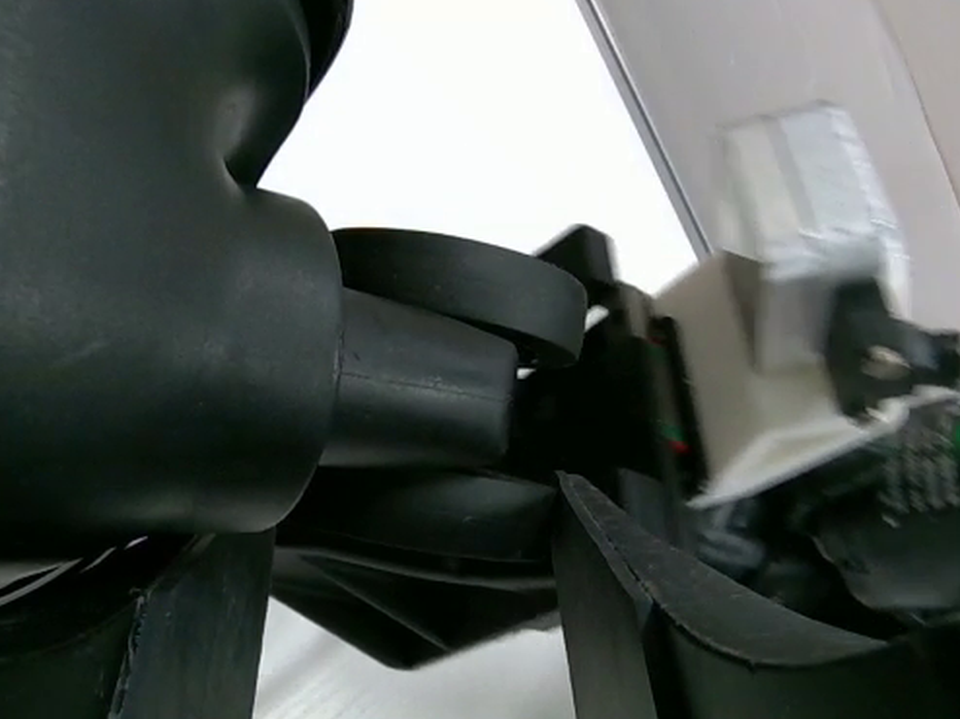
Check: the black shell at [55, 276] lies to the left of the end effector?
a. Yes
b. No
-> a
